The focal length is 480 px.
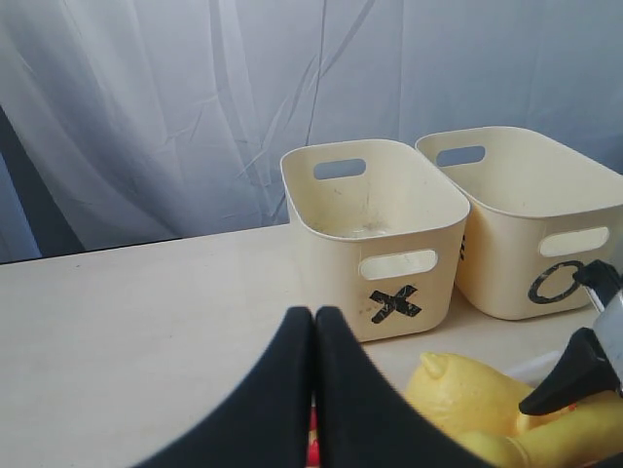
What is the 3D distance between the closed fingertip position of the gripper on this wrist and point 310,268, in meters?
0.38

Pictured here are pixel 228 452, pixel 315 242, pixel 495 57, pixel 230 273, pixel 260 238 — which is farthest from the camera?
pixel 495 57

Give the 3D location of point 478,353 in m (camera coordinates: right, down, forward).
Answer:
(0.175, 0.147, 0.502)

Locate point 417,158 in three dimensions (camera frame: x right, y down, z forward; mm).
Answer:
(136, -68, 608)

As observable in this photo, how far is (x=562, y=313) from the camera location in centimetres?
55.0

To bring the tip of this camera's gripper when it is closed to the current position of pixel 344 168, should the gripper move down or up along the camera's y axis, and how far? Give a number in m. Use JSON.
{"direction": "up", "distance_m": 0.097}

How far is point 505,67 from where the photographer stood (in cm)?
83.5

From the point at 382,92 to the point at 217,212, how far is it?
37.5 cm

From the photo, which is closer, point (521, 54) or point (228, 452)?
point (228, 452)

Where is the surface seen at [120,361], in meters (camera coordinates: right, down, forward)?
(-0.203, 0.159, 0.516)

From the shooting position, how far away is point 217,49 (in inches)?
29.71

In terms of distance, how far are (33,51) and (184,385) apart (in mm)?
588

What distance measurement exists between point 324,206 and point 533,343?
0.32 meters

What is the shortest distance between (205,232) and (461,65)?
558mm

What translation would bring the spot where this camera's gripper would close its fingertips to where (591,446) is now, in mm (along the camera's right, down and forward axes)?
(173, 114, 181)

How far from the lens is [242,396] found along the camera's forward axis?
76mm

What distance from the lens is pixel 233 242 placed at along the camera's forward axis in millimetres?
714

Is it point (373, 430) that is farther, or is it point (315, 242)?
point (315, 242)

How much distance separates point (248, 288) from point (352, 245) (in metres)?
0.22

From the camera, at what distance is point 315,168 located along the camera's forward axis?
680mm

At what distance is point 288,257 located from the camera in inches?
26.44

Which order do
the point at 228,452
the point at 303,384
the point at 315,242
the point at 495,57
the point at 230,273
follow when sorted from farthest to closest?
1. the point at 495,57
2. the point at 230,273
3. the point at 315,242
4. the point at 303,384
5. the point at 228,452

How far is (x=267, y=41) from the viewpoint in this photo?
0.76 metres

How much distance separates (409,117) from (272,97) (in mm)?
248

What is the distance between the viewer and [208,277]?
639 mm

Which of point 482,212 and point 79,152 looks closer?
point 482,212

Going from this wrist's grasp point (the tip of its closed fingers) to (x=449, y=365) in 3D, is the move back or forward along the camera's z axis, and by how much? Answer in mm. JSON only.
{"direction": "forward", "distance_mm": 231}
